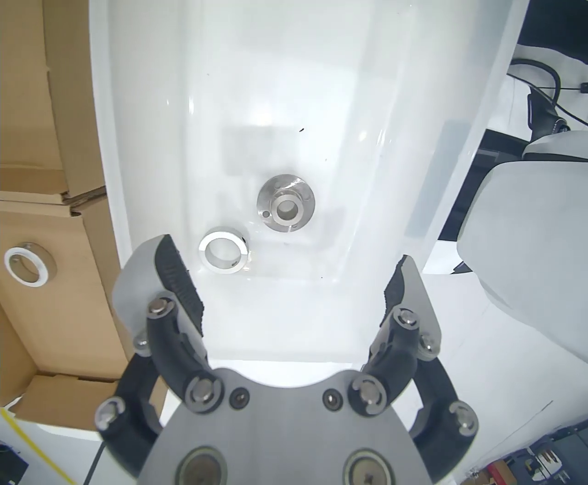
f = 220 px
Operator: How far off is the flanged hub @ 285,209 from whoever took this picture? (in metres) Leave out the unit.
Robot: 0.199
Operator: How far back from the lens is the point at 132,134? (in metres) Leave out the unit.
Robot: 0.180
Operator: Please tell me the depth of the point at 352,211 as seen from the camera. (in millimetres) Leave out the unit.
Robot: 229
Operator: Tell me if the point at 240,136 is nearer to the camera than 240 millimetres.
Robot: yep
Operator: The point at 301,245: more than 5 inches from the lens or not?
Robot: yep
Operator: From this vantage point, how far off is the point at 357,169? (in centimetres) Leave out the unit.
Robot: 21.0
